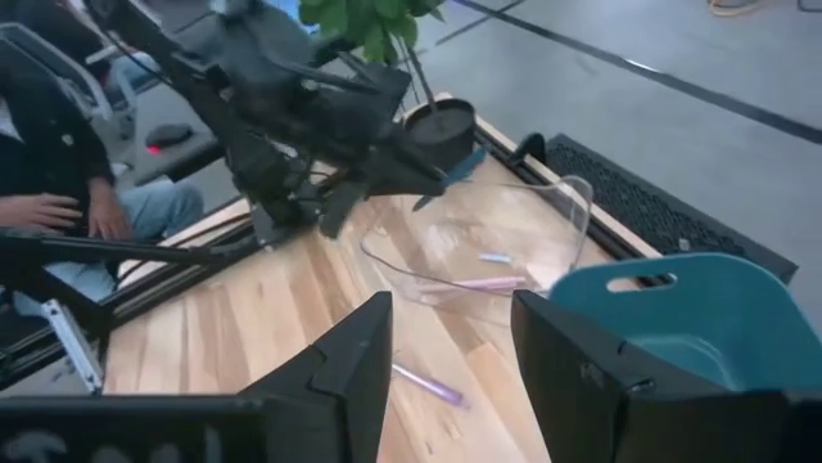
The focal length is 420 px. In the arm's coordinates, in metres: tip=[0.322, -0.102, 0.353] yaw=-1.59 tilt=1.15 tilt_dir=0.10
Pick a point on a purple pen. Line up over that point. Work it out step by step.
Purple pen: pixel (434, 386)
Going straight down, the gripper lands: below the image
Offset right in the image ≈ -0.082 m
Offset up in the image ≈ 0.146 m
Image right, in the arm's axes = (cos(yaw), sin(yaw)) = (cos(-1.59), sin(-1.59)) = (-0.019, -1.000)
Image up, in the arm's axes = (-sin(yaw), cos(yaw)) = (1.000, -0.019)
Move = offset right × image right + offset up × image up = -0.082 × (-0.019, -1.000) + 0.146 × (1.000, -0.019) = (0.148, 0.079) m
Target = tip + move = (0.322, -0.102) + (0.148, 0.079) = (0.470, -0.023) m
Length of the move = √(0.148² + 0.079²) = 0.168 m
Already lined up (within 0.02 m)? 0.168 ≥ 0.02, so no
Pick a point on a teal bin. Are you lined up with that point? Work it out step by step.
Teal bin: pixel (717, 322)
Going straight down, the gripper lands: below the image
Offset right in the image ≈ 0.207 m
Offset up in the image ≈ 0.152 m
Image right, in the arm's axes = (cos(yaw), sin(yaw)) = (cos(-1.59), sin(-1.59)) = (-0.019, -1.000)
Image up, in the arm's axes = (-sin(yaw), cos(yaw)) = (1.000, -0.019)
Move = offset right × image right + offset up × image up = 0.207 × (-0.019, -1.000) + 0.152 × (1.000, -0.019) = (0.148, -0.210) m
Target = tip + move = (0.322, -0.102) + (0.148, -0.210) = (0.470, -0.312) m
Length of the move = √(0.148² + (-0.210)²) = 0.257 m
Lined up (within 0.02 m)? 0.257 ≥ 0.02, so no
